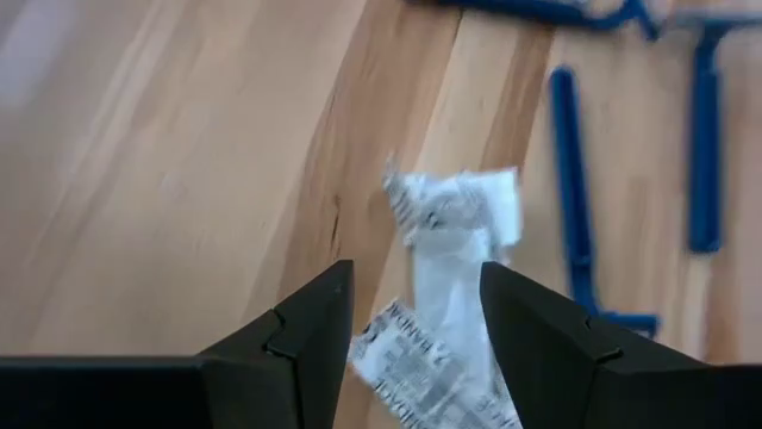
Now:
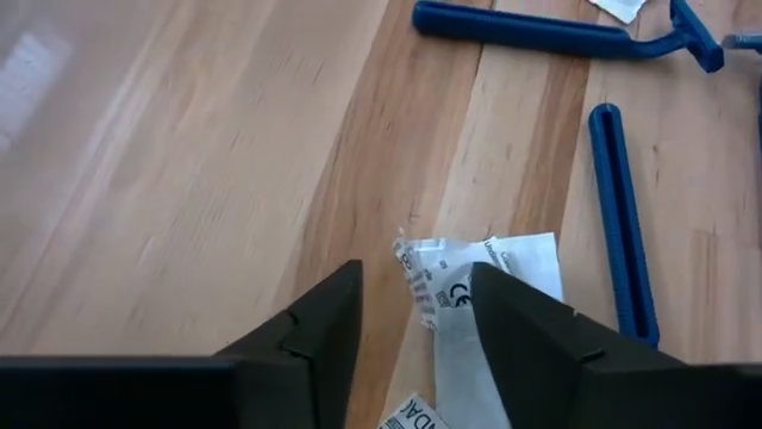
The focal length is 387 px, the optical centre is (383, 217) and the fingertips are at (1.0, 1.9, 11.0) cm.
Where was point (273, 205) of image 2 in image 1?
[277, 143]
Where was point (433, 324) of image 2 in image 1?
[413, 241]
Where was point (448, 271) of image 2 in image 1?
[425, 200]
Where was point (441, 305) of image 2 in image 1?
[420, 227]
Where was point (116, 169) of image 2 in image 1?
[135, 109]
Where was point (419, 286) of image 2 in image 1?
[401, 211]
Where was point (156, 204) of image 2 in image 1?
[172, 141]
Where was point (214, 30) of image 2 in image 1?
out of view
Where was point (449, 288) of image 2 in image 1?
[427, 215]
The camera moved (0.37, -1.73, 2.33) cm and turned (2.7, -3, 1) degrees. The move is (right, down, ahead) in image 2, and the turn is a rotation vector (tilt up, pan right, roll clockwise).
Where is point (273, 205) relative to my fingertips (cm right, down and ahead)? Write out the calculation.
Same point in image 1: (277, 143)
Lens distortion: small
Without the rotation = (277, 143) rotated by (-2.7, 3, -1) degrees = (298, 164)
Disparity in y = 164 - 205 = -41 px
Pixels from centre = 164 - 217 = -53 px
Depth = (focal length · move down - pixels from centre · move ahead) / disparity = (387 · (-1.73) - (-53) · 2.33) / (-41) = (-669.51 - (-123.49)) / (-41) = -546.02 / (-41) = 13.3 cm
Right of the camera = (x - centre x) · depth / focal length = (273 - 383) · 13.3 / 387 = -3.8 cm
Down from the camera = (y - centre y) · depth / focal length = (205 - 217) · 13.3 / 387 = -0.4 cm
From the fingertips = (right, down, depth) - fingertips = (-3.8, -0.4, 13.3) - (1.0, 1.9, 11.0) = (-4.8, -2.3, 2.3) cm
Is that point where the fingertips would close? no
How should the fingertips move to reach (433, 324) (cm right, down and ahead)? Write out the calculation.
Same point in image 1: (413, 241)
Lens distortion: small
Without the rotation = (413, 241) rotated by (-2.7, 3, -1) degrees = (434, 259)
Disparity in y = 259 - 324 = -65 px
Pixels from centre = 259 - 217 = 42 px
Depth = (focal length · move down - pixels from centre · move ahead) / disparity = (387 · (-1.73) - 42 · 2.33) / (-65) = (-669.51 - 97.86) / (-65) = -767.37 / (-65) = 11.8 cm
Right of the camera = (x - centre x) · depth / focal length = (433 - 383) · 11.8 / 387 = 1.5 cm
Down from the camera = (y - centre y) · depth / focal length = (324 - 217) · 11.8 / 387 = 3.3 cm
From the fingertips = (right, down, depth) - fingertips = (1.5, 3.3, 11.8) - (1.0, 1.9, 11.0) = (0.5, 1.4, 0.8) cm
Is that point where the fingertips would close? maybe
